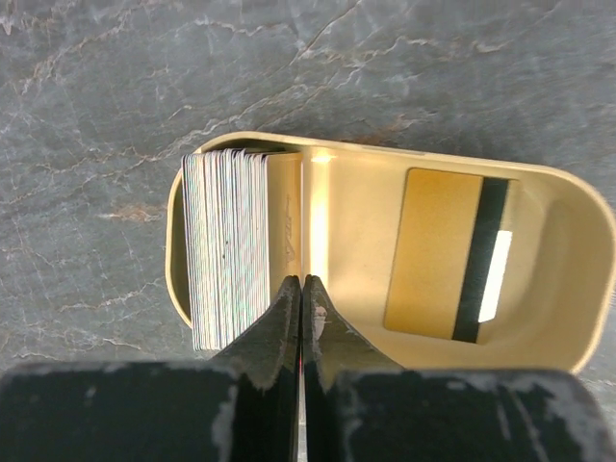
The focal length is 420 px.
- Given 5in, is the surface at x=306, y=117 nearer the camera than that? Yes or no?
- No.
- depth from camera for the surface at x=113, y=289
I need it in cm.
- 25.0cm.
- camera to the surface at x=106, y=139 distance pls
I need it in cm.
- 23.1cm.
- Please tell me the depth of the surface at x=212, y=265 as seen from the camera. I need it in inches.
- 6.6in.
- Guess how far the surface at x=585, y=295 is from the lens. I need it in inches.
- 7.2in.
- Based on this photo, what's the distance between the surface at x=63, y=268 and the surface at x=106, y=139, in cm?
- 8.6cm.
